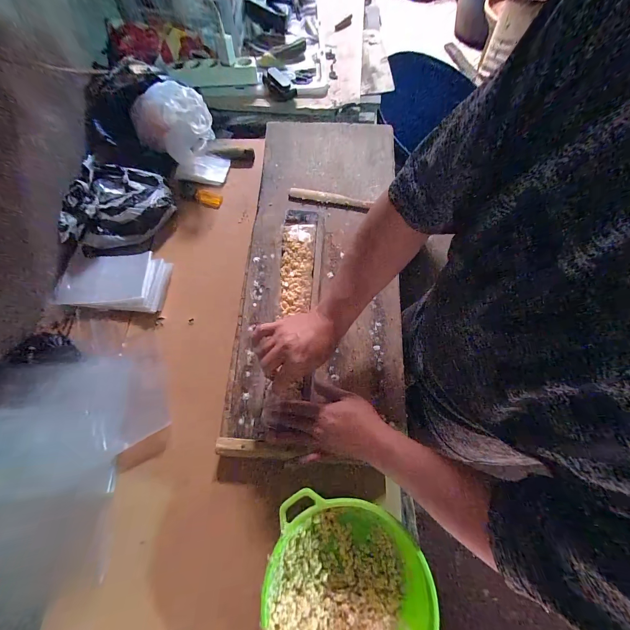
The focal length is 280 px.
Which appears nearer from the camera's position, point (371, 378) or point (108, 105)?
point (371, 378)

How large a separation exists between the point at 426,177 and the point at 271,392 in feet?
1.215

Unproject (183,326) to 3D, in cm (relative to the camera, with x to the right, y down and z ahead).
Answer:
(-26.8, 2.4, 57.2)

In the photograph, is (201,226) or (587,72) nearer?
(587,72)

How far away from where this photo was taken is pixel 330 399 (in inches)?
16.75

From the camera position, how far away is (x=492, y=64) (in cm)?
152.7

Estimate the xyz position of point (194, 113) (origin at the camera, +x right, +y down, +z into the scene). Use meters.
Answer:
(-0.255, -0.428, 0.593)

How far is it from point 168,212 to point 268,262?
0.899ft

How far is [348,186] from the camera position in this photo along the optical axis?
0.625m

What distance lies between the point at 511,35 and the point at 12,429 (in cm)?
246.8

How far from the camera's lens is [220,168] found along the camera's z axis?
0.707m

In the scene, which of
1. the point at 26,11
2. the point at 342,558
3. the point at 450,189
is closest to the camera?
the point at 450,189

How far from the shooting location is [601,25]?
6.65 inches

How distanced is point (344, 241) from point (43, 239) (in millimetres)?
649

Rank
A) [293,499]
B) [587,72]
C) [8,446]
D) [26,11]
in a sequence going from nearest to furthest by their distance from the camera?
[587,72] < [293,499] < [8,446] < [26,11]

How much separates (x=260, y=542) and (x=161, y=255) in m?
0.600

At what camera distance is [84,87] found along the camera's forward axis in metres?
0.619

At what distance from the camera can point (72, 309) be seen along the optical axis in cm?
57.5

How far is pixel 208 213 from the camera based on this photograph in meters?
0.667

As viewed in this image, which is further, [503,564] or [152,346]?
[152,346]

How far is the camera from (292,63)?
2.630 feet

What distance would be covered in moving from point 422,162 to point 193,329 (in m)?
0.500

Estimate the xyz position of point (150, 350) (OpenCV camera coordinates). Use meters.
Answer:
(-0.326, 0.070, 0.555)
